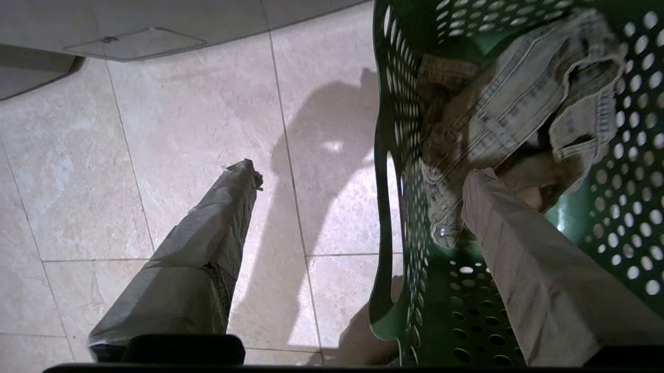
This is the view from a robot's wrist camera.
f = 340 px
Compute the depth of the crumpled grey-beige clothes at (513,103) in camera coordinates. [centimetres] Roughly 41.4 cm.
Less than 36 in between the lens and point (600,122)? Yes
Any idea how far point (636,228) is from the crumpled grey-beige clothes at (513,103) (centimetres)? I get 19.2 cm.
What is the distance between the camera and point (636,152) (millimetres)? That's 369 mm.
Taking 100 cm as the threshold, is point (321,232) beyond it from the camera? No
